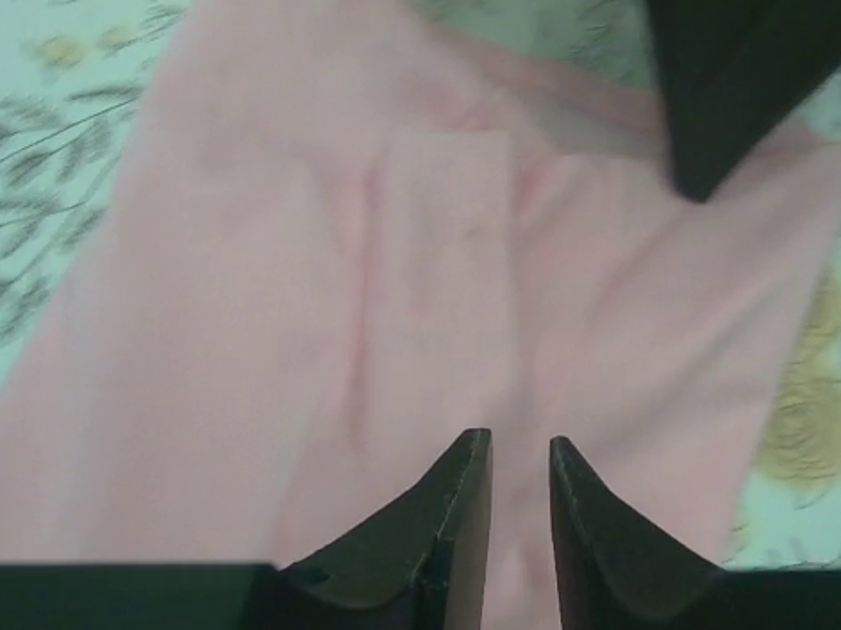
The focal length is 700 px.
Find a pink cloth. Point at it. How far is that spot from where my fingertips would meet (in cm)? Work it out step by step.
Where the fingertips would meet: at (515, 449), depth ≈ 14.9 cm
Pink cloth: at (379, 241), depth ≈ 23.5 cm
Forward = object depth - fingertip depth = 23.5 - 14.9 = 8.6 cm
Right of the fingertips ≈ -4.6 cm
Down from the fingertips ≈ -5.9 cm
Total distance = sqrt(forward^2 + right^2 + down^2) = sqrt(8.6^2 + (-4.6)^2 + (-5.9)^2) = 11.4 cm
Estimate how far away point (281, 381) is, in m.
0.22
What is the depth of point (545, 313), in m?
0.23
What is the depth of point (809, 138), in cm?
25.6
